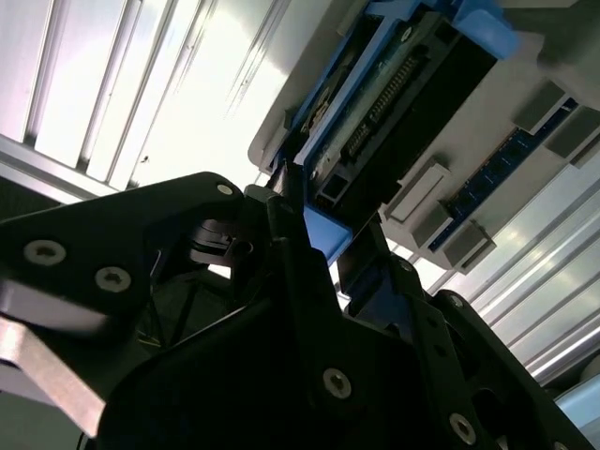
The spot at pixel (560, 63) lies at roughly 0.117 metres from the camera.
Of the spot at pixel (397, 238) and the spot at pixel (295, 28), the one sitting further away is the spot at pixel (397, 238).
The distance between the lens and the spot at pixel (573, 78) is 0.117 metres.
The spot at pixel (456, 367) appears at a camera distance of 0.081 metres.
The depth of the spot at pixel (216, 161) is 0.288 metres.
